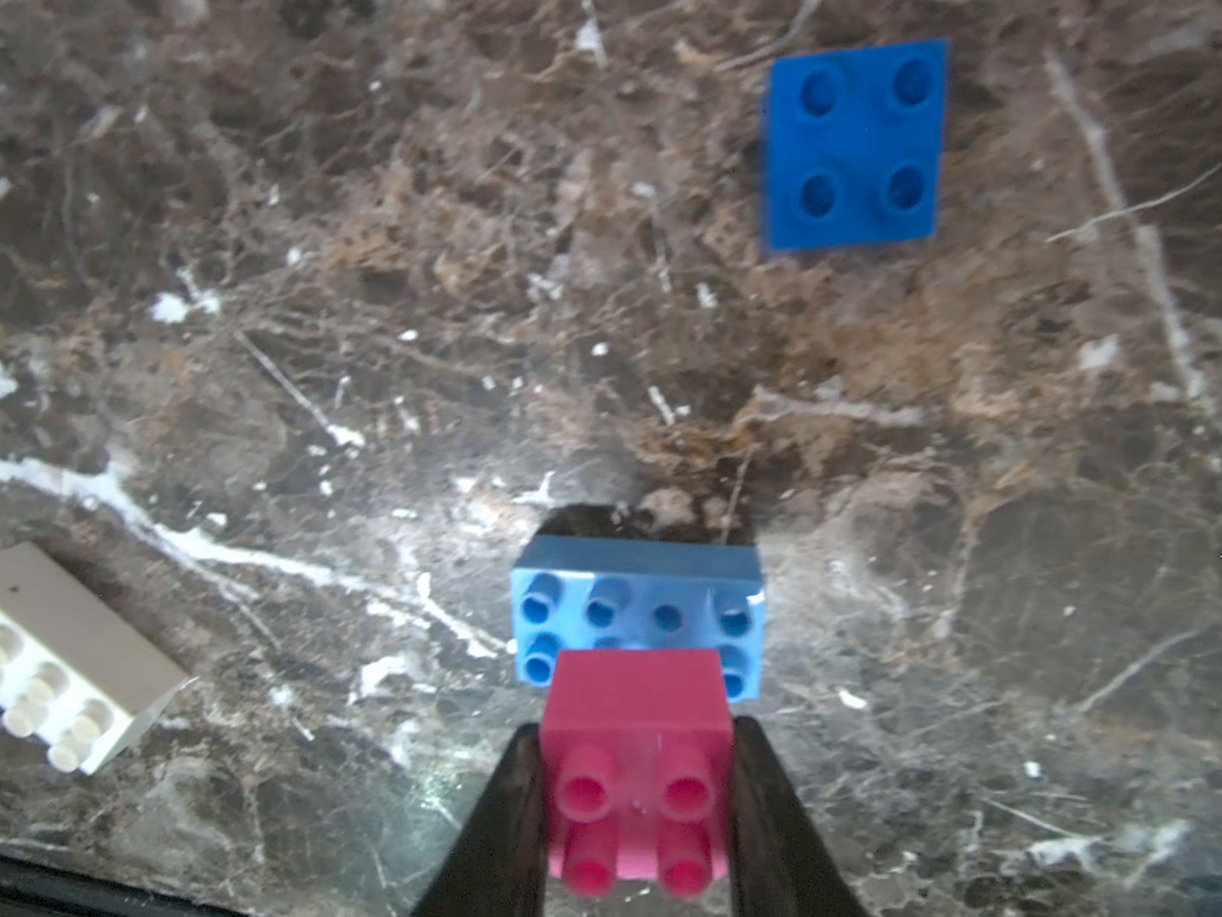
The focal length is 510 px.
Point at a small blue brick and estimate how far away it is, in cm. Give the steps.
Position in the image: (857, 106)
Edge pixels: (767, 145), (941, 145)
Apparent size = 941 - 767 = 174 px
Physical size ≈ 3.3 cm
Distance from the camera = focal length · physical size / apparent size = 510 · 3.3 / 174 = 9.7 cm
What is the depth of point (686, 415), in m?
0.14
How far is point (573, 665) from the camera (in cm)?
9.6
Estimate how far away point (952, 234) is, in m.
0.12
